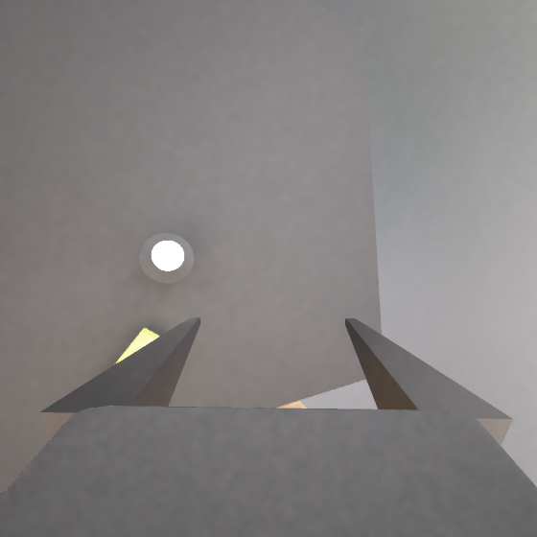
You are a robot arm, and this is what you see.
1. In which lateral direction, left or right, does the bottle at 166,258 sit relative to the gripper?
left
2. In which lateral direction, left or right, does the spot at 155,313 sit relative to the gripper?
left
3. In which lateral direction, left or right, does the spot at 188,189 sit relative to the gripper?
left
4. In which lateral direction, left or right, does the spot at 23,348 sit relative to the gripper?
left
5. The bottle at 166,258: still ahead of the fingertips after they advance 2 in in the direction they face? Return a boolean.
true
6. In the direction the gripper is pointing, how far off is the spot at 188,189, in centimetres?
23 cm
